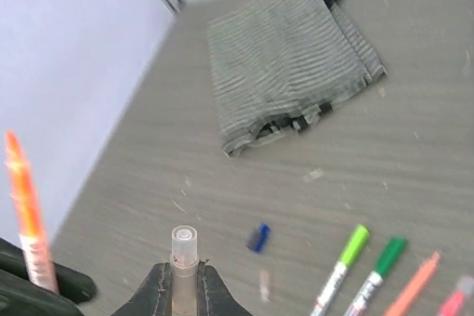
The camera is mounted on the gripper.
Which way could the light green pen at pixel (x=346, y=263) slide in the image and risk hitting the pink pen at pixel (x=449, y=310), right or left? right
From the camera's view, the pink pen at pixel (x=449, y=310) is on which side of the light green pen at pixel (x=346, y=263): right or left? right
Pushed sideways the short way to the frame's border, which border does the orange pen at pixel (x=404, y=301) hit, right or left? right
